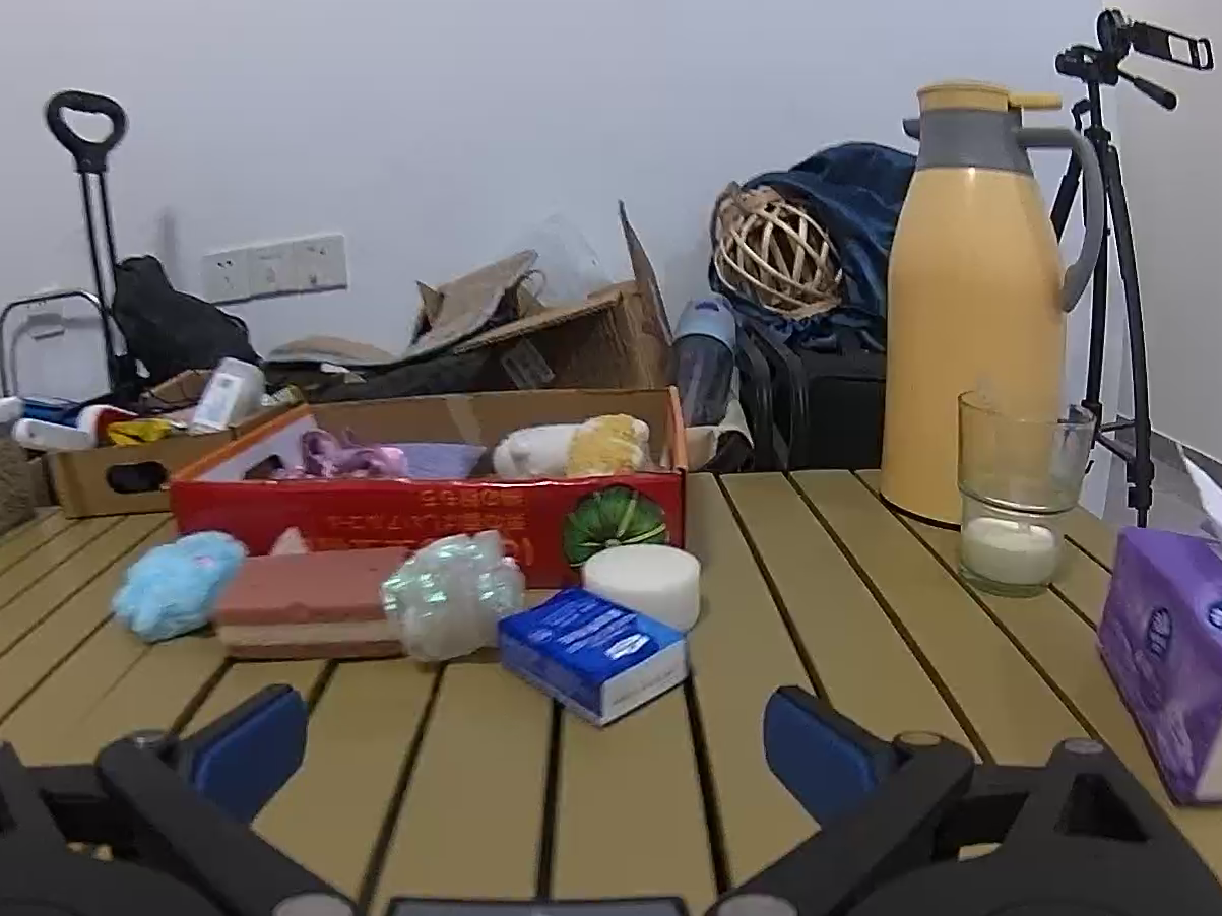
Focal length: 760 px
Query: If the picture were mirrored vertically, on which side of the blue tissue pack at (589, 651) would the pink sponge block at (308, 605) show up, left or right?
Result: left
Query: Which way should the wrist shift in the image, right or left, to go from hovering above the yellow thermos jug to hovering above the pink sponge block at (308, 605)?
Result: left
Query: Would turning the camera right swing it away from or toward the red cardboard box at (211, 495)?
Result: away from
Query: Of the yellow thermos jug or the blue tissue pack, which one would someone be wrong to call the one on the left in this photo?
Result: the yellow thermos jug
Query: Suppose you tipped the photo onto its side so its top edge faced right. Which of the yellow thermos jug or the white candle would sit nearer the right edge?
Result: the yellow thermos jug
